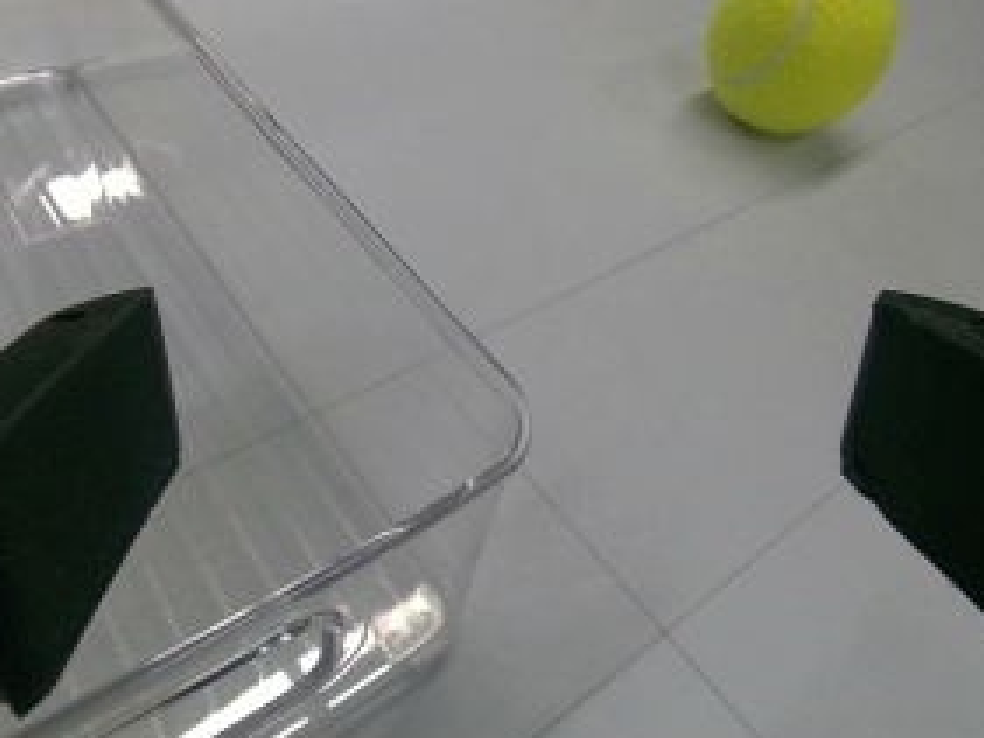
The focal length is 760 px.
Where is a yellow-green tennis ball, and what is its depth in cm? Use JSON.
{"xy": [803, 26], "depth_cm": 25.9}
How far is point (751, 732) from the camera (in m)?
0.155
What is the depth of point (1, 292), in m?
0.204
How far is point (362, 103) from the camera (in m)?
0.282
